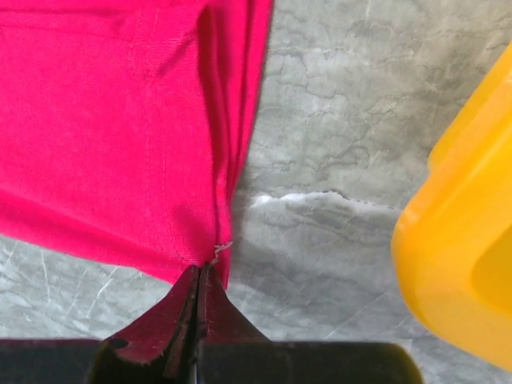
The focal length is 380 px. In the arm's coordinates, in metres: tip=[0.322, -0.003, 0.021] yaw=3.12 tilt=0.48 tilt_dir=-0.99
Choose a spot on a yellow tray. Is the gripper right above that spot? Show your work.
Yellow tray: at (451, 245)
Where the gripper would land: (206, 264)
Offset right in the image ≈ 0.064 m
Offset up in the image ≈ 0.053 m
Image right, in the arm's axes = (cos(yaw), sin(yaw)) = (cos(3.12), sin(3.12)) = (-1.000, 0.022)
Image up, in the arm's axes = (-sin(yaw), cos(yaw)) = (-0.022, -1.000)
Move = offset right * image right + offset up * image up = 0.064 * (-1.000, 0.022) + 0.053 * (-0.022, -1.000) = (-0.065, -0.052) m
New position = tip + move = (0.322, -0.003) + (-0.065, -0.052) = (0.257, -0.055) m
Length of the move = sqrt((-0.065)^2 + (-0.052)^2) = 0.083 m
Lined up (within 0.02 m)? 0.083 >= 0.02, so no
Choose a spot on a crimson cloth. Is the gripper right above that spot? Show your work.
Crimson cloth: at (76, 128)
Where the gripper would land: (206, 264)
Offset right in the image ≈ -0.049 m
Offset up in the image ≈ 0.053 m
Image right, in the arm's axes = (cos(yaw), sin(yaw)) = (cos(3.12), sin(3.12)) = (-1.000, 0.022)
Image up, in the arm's axes = (-sin(yaw), cos(yaw)) = (-0.022, -1.000)
Move = offset right * image right + offset up * image up = -0.049 * (-1.000, 0.022) + 0.053 * (-0.022, -1.000) = (0.048, -0.054) m
New position = tip + move = (0.322, -0.003) + (0.048, -0.054) = (0.370, -0.057) m
Length of the move = sqrt(0.048^2 + (-0.054)^2) = 0.072 m
Lined up (within 0.02 m)? 0.072 >= 0.02, so no
